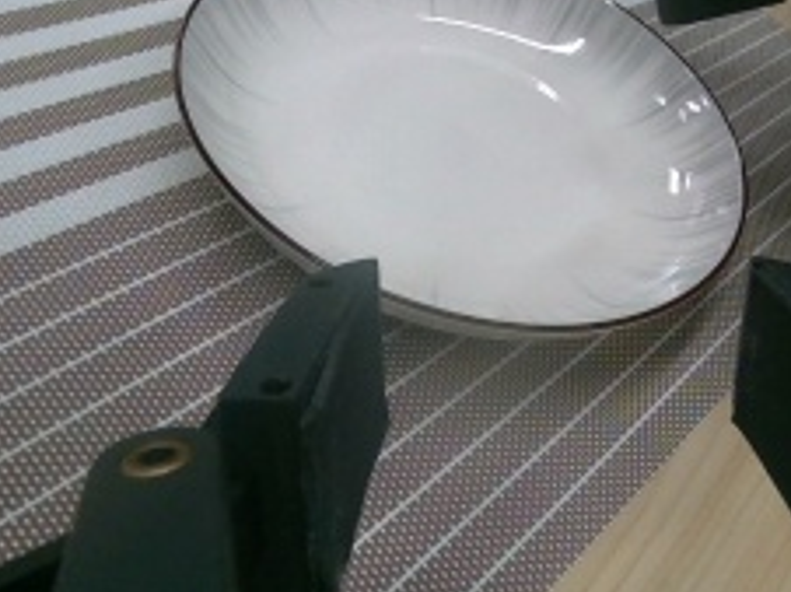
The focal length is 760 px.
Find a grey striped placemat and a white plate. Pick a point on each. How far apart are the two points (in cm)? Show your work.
Grey striped placemat: pixel (19, 285), depth ≈ 18.9 cm
White plate: pixel (456, 127), depth ≈ 26.5 cm
Gap across the image ≈ 11.9 cm
Depth gap = 26.5 − 18.9 = 7.6 cm
Total distance = √(gap across the image² + depth gap²) = √(11.9² + 7.6²) = 14.1 cm
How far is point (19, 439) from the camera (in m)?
0.166
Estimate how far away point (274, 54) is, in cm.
25.1
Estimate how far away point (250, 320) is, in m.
0.202
